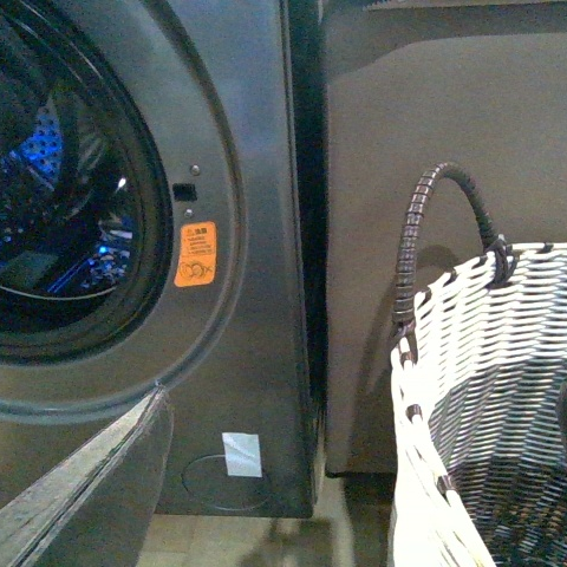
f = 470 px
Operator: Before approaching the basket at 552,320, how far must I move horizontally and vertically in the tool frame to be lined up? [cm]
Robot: 19.9 centimeters to the right, then 15.9 centimeters down.
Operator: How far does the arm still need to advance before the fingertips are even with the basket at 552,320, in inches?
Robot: ~10.5 inches.
